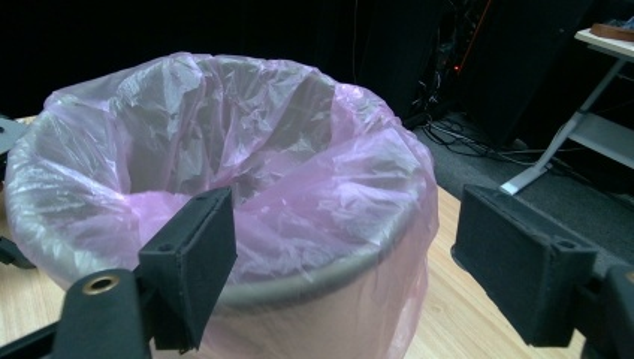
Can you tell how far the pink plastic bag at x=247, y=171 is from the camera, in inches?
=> Approximately 10.5 in.
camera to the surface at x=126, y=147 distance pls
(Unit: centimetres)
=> Approximately 19.3 cm.
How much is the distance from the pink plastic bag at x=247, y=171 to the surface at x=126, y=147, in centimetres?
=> Approximately 9.4 cm.
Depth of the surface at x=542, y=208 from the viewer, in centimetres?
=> Approximately 154.0 cm.
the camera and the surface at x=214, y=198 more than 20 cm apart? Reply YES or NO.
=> NO.
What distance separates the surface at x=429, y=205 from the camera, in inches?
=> Approximately 7.0 in.
